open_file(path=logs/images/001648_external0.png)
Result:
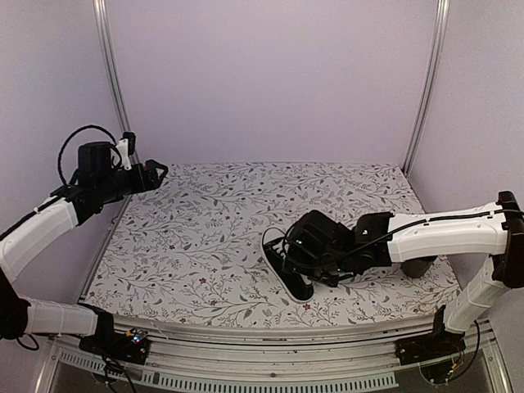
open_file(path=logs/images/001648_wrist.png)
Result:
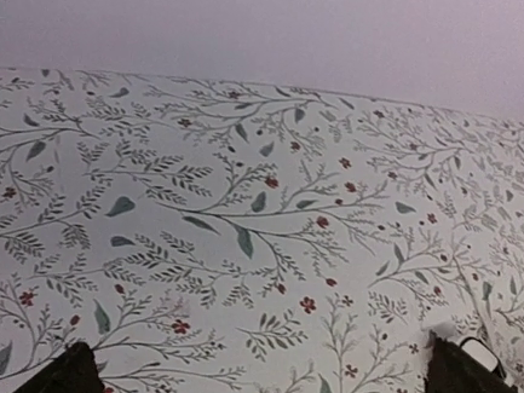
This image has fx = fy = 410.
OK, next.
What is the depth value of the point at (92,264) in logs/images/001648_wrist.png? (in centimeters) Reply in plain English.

The camera is separated from the point at (92,264) in logs/images/001648_wrist.png by 35.4 cm.

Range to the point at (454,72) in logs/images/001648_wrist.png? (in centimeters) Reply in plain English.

The point at (454,72) in logs/images/001648_wrist.png lies at roughly 63.8 cm from the camera.

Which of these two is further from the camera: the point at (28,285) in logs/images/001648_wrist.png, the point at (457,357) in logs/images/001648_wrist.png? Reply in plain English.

In terms of distance to the camera, between the point at (28,285) in logs/images/001648_wrist.png and the point at (457,357) in logs/images/001648_wrist.png the larger belongs to the point at (28,285) in logs/images/001648_wrist.png.

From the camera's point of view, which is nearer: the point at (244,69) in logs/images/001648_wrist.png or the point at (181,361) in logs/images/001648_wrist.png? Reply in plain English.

Looking at the point at (244,69) in logs/images/001648_wrist.png and the point at (181,361) in logs/images/001648_wrist.png, what sits nearer the lens is the point at (181,361) in logs/images/001648_wrist.png.

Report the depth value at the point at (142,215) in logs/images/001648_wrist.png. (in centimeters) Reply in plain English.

The camera sees the point at (142,215) in logs/images/001648_wrist.png at a depth of 40.0 cm.

